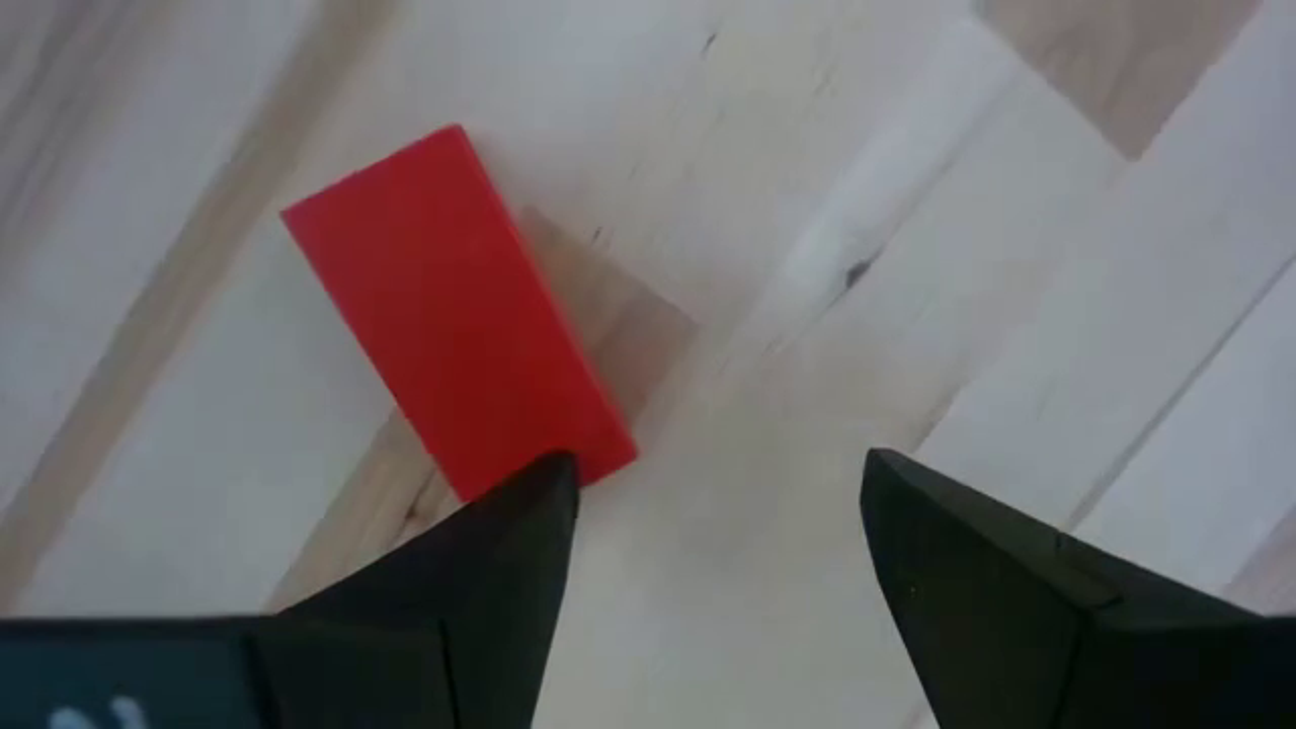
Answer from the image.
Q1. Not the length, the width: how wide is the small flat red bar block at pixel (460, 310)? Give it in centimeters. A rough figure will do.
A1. Around 3 cm.

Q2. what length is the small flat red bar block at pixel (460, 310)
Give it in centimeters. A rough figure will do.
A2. Around 5 cm.

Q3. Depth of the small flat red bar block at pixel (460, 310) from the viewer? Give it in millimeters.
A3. Around 91 mm.

